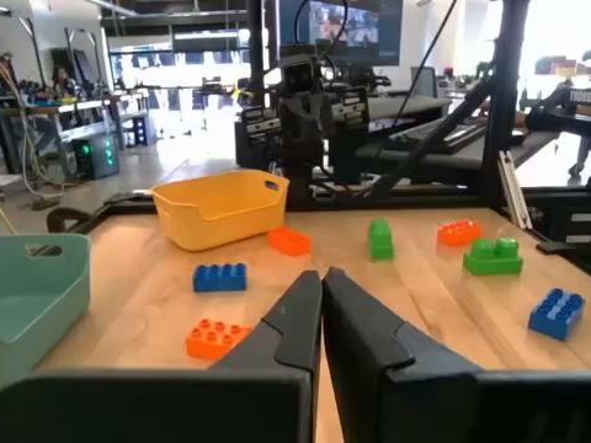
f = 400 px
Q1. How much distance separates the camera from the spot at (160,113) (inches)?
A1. Around 206.1 inches

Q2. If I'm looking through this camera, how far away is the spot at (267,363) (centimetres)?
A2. Around 6.0 centimetres

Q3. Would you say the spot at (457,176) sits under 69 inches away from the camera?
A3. Yep

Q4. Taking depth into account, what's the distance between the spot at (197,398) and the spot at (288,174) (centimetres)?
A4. Around 72.0 centimetres

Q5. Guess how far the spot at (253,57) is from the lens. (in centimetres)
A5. Around 107.8 centimetres

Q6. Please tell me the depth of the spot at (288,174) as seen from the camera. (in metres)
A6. Around 0.747 metres

